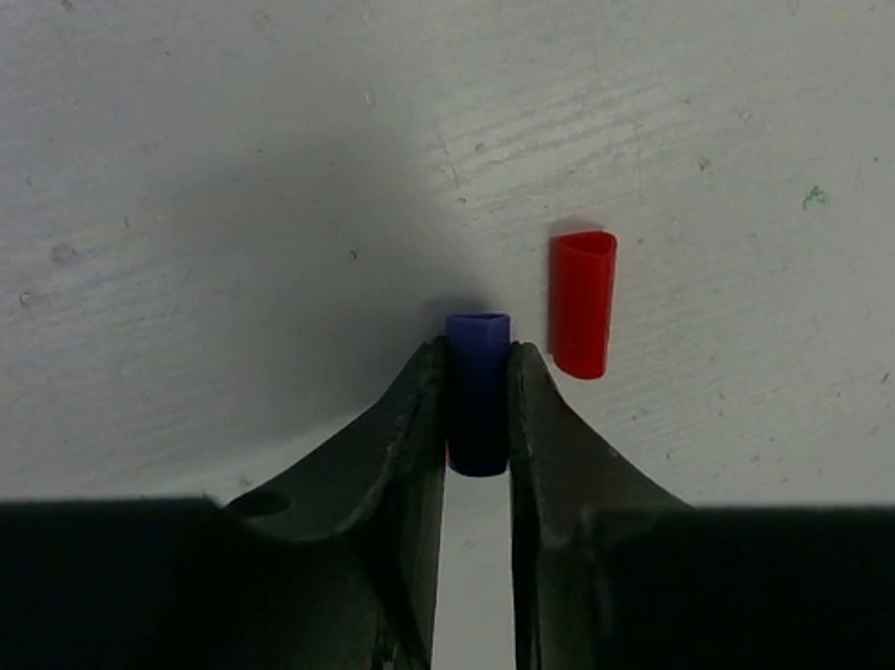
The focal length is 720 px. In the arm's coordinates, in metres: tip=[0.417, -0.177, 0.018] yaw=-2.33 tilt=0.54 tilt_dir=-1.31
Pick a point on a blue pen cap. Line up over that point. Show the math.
Blue pen cap: pixel (476, 337)
Spot straight below the gripper: (484, 339)
Error right in the picture ≈ -0.005 m
Error up in the picture ≈ 0.010 m
Picture right, in the arm's axes = (cos(yaw), sin(yaw)) = (cos(-2.33), sin(-2.33)) = (-0.688, -0.725)
Picture up, in the arm's axes = (-sin(yaw), cos(yaw)) = (0.725, -0.688)
Move = error right × picture right + error up × picture up = -0.005 × (-0.688, -0.725) + 0.010 × (0.725, -0.688) = (0.011, -0.003) m
New position = tip + move = (0.417, -0.177) + (0.011, -0.003) = (0.428, -0.180) m
Distance to move = √(0.011² + (-0.003)²) = 0.011 m
Lined up to begin with (within 0.02 m)? 0.011 < 0.02, so yes
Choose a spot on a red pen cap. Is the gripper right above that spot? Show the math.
Red pen cap: pixel (582, 256)
Spot straight below the gripper: (484, 339)
Error right in the picture ≈ 0.018 m
Error up in the picture ≈ 0.020 m
Picture right, in the arm's axes = (cos(yaw), sin(yaw)) = (cos(-2.33), sin(-2.33)) = (-0.688, -0.725)
Picture up, in the arm's axes = (-sin(yaw), cos(yaw)) = (0.725, -0.688)
Move = error right × picture right + error up × picture up = 0.018 × (-0.688, -0.725) + 0.020 × (0.725, -0.688) = (0.002, -0.027) m
New position = tip + move = (0.417, -0.177) + (0.002, -0.027) = (0.419, -0.204) m
Distance to move = √(0.002² + (-0.027)²) = 0.027 m
Lined up (within 0.02 m)? 0.027 ≥ 0.02, so no
